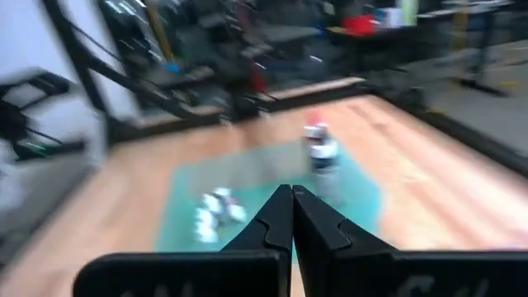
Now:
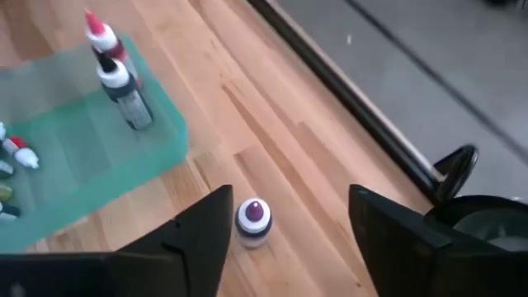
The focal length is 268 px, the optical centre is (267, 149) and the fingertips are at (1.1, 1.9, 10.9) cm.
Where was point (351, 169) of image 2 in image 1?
out of view
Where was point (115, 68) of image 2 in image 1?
[326, 144]
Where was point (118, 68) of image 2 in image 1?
[328, 144]
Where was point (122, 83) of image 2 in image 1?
[329, 155]
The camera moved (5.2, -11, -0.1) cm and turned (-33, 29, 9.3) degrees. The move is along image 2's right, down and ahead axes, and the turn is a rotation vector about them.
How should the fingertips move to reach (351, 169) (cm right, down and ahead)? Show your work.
In image 1: out of view, so can't triangulate
Depth ≈ 35.5 cm
Right of the camera = (x - centre x) * depth / focal length = (351 - 267) * 35.5 / 268 = 11.1 cm
Down from the camera = (y - centre y) * depth / focal length = (169 - 149) * 35.5 / 268 = 2.6 cm
From the fingertips = (right, down, depth) - fingertips = (11.1, 2.6, 35.5) - (1.1, 1.9, 10.9) = (10.0, 0.7, 24.6) cm
Between the fingers? no
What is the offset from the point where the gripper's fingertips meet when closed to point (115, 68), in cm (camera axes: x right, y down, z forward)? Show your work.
In image 1: (326, 144)
Lens distortion: small
Without the rotation = (326, 144) rotated by (33, -29, -9.3) degrees = (163, -38)
Shift in y = -38 - 68 = -106 px
Pixels from centre = -38 - 149 = -187 px
Depth = (focal length * move down - pixels from centre * move ahead) / shift = (268 * (-11) - (-187) * (-0.1)) / (-106) = (-2948 - 18.7) / (-106) = -2966.7 / (-106) = 28.0 cm
Right of the camera = (x - centre x) * depth / focal length = (115 - 267) * 28.0 / 268 = -15.9 cm
Down from the camera = (y - centre y) * depth / focal length = (68 - 149) * 28.0 / 268 = -8.5 cm
From the fingertips = (right, down, depth) - fingertips = (-15.9, -8.5, 28.0) - (1.1, 1.9, 10.9) = (-17.0, -10.4, 17.1) cm
Between the fingers? no
